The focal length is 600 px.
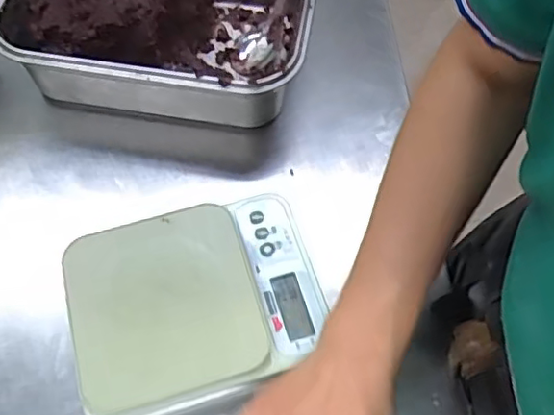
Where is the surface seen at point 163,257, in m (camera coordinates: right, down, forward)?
(-0.093, 0.041, 0.493)

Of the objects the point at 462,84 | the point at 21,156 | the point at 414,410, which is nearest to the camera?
the point at 462,84

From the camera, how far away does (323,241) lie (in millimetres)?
572

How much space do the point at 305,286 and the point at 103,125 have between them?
0.270m

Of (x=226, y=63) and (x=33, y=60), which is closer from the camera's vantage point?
(x=33, y=60)

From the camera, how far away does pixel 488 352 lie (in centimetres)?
39.3

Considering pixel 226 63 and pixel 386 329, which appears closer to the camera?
pixel 386 329

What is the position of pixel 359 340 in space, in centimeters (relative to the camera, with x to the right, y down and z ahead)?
(5.2, 8.4, 39.2)

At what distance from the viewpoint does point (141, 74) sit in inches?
19.78

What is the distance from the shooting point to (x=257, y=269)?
49.4 centimetres

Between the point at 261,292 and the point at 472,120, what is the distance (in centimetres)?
21.2

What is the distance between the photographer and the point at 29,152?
57.2 cm

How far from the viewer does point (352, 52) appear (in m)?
0.614

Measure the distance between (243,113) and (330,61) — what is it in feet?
0.379

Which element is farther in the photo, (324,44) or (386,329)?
(324,44)

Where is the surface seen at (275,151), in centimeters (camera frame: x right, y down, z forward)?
(-0.2, -5.5, 58.2)

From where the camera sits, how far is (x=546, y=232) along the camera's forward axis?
0.970 feet

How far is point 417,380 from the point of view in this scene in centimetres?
47.4

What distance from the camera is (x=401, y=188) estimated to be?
40.4 cm

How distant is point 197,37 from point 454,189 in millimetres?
343

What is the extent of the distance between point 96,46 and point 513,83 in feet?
1.199

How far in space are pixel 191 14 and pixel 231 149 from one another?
145mm

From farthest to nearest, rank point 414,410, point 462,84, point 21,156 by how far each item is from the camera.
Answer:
point 21,156 → point 414,410 → point 462,84
